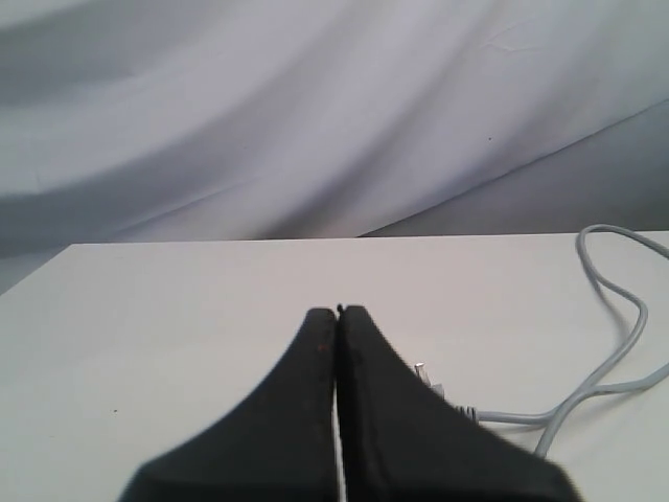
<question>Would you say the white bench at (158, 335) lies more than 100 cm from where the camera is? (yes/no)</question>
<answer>No</answer>
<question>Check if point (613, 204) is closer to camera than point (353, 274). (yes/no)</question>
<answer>No</answer>
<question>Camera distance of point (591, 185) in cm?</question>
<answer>90.8 cm</answer>
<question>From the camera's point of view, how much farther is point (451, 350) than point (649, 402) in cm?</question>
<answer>7.8 cm</answer>
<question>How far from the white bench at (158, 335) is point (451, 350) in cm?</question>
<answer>28.5 cm</answer>
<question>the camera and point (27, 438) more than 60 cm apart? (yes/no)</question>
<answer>No</answer>
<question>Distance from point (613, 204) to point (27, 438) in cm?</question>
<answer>91.9 cm</answer>
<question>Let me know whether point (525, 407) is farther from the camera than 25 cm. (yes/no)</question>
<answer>Yes</answer>
